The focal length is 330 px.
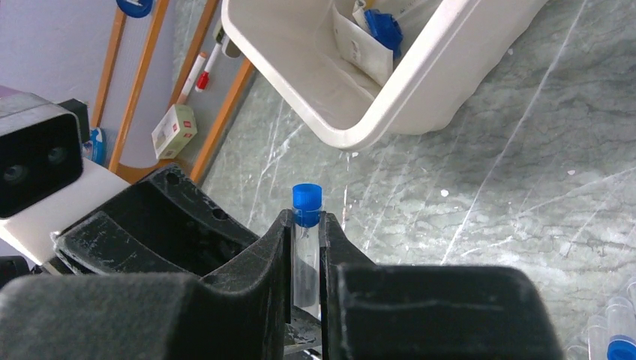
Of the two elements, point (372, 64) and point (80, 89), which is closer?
point (372, 64)

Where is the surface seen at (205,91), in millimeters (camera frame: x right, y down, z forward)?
(-210, -154, 578)

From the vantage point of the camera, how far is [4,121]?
0.13m

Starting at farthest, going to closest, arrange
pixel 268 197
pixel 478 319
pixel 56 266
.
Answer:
1. pixel 268 197
2. pixel 56 266
3. pixel 478 319

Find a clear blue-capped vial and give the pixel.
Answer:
[307, 201]

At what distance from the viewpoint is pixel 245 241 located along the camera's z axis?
0.579 feet

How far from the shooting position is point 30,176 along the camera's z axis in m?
0.14

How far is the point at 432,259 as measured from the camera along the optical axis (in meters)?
0.31

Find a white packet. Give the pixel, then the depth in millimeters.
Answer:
(360, 41), 311 millimeters

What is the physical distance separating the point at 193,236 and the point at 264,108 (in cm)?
34.2

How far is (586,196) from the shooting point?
0.767ft

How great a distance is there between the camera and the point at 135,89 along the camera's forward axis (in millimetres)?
411

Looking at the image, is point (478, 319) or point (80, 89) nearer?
point (478, 319)

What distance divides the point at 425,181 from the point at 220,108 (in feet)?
1.25

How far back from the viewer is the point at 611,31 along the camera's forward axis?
225 millimetres

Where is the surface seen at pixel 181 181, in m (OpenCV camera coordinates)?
(-0.080, 0.001, 0.182)

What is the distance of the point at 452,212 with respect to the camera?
11.79 inches

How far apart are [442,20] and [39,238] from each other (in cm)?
21.5

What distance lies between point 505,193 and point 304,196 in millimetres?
208
